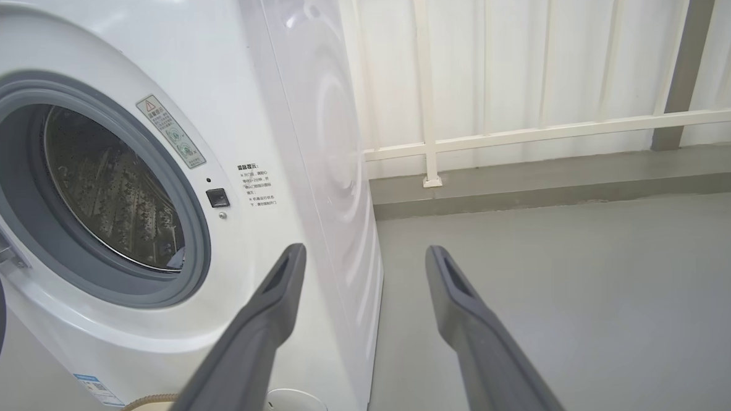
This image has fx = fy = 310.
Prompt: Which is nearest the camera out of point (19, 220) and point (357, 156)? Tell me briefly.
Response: Point (19, 220), it seems.

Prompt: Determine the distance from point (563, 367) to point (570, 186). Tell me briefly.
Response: About 25.4 inches, straight-line.

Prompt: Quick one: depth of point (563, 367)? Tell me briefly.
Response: It's 21.0 inches away.

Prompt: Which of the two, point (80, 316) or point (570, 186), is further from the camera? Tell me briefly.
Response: Farther: point (570, 186)

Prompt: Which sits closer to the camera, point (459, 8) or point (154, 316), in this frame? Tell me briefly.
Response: The nearer one is point (154, 316).

